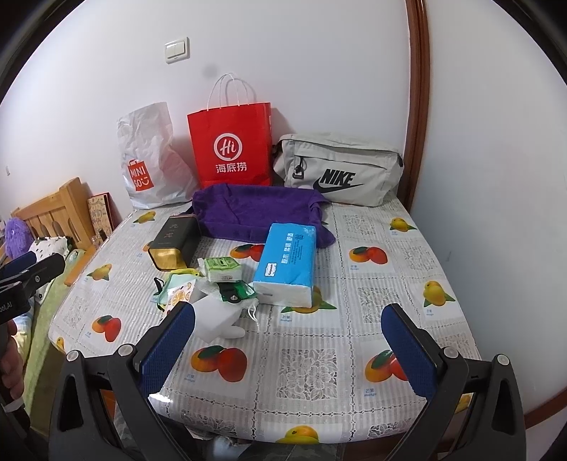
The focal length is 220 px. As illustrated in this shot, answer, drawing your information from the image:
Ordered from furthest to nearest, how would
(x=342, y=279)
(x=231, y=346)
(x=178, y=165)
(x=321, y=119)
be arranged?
(x=321, y=119), (x=178, y=165), (x=342, y=279), (x=231, y=346)

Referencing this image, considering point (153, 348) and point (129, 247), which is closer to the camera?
point (153, 348)

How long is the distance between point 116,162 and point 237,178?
59.2 cm

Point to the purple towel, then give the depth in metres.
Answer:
(255,209), 0.591 metres

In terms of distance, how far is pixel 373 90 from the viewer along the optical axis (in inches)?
22.79

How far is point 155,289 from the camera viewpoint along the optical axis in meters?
0.368

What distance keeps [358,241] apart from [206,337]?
35.9 centimetres

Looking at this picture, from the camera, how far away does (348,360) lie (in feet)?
0.836

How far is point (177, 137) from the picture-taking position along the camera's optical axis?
2.212 feet

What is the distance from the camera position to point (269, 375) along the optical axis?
0.802 feet

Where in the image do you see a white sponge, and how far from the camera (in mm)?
[217, 317], 280 mm

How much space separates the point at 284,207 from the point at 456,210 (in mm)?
497

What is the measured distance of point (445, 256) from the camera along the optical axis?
0.536m

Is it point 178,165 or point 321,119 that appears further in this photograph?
point 321,119

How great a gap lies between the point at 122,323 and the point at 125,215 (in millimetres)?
761

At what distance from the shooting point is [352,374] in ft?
0.775

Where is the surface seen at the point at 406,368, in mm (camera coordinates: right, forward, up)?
(52, 68, -58)

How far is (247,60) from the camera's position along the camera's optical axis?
0.536 m

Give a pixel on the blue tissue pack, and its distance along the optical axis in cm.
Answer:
(287, 264), 33.7 cm

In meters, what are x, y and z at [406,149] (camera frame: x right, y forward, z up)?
(0.445, 0.672, 0.302)
